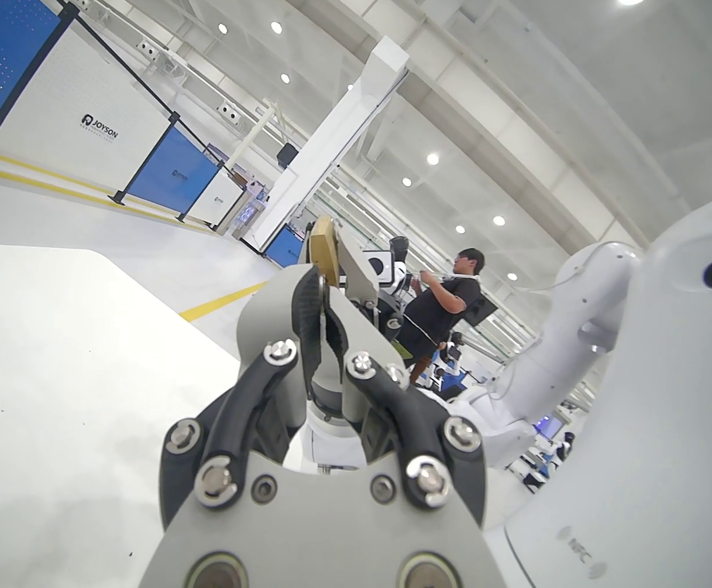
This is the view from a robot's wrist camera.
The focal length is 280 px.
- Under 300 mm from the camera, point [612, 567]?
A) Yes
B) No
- A
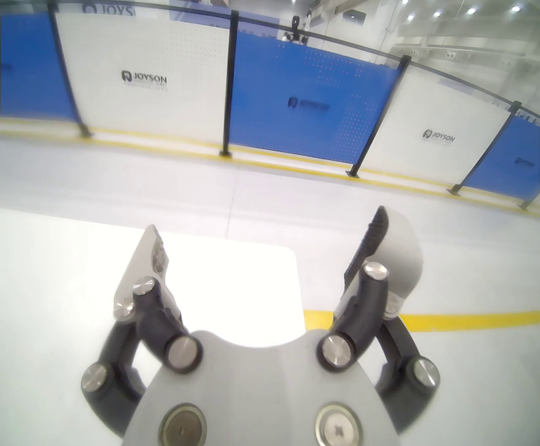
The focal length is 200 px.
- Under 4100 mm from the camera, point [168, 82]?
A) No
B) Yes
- B
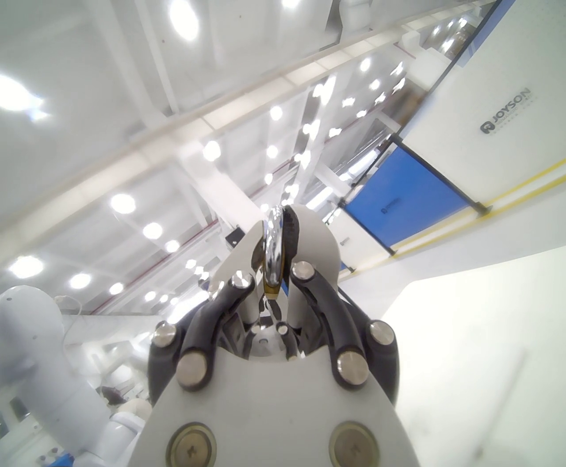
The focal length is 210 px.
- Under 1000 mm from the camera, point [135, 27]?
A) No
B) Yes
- A
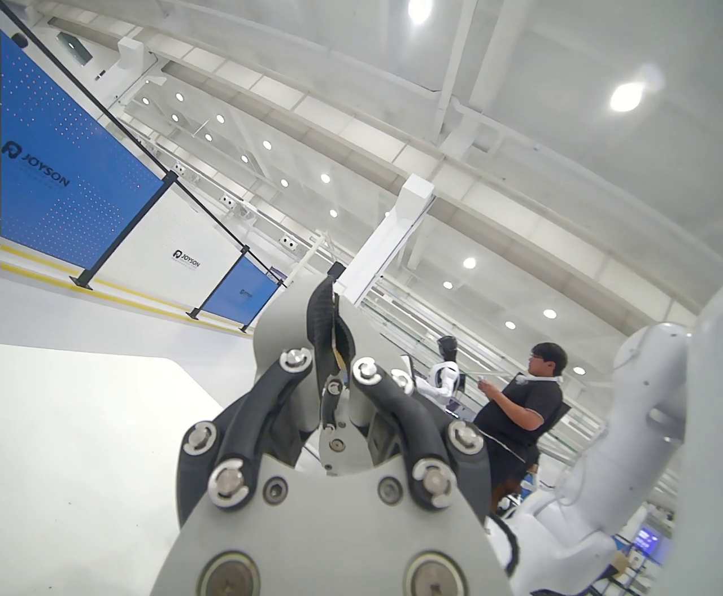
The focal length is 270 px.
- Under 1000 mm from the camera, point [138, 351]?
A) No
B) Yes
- A
